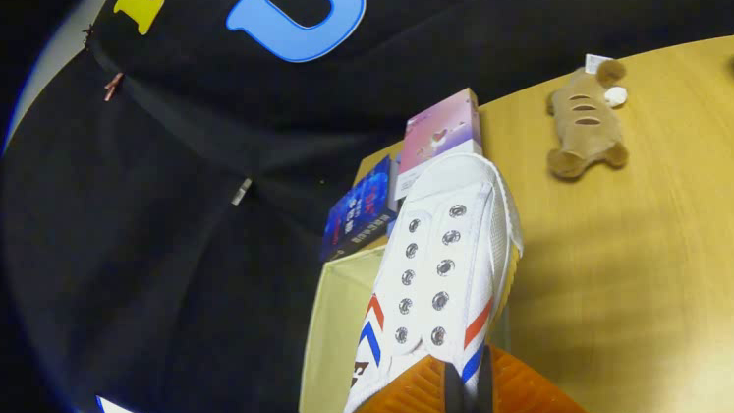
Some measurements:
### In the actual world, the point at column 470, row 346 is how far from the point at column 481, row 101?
I get 76.0 cm.

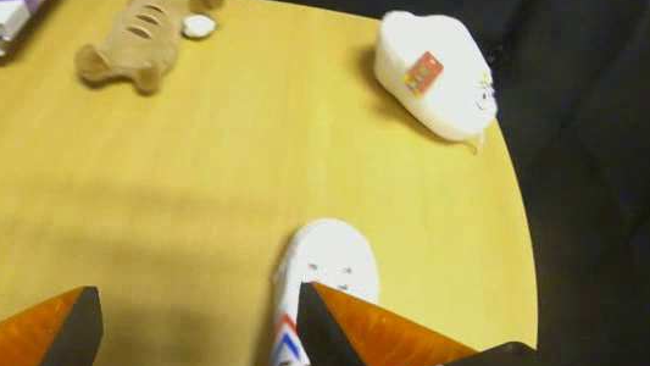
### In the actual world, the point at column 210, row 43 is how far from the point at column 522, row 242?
I get 52.7 cm.

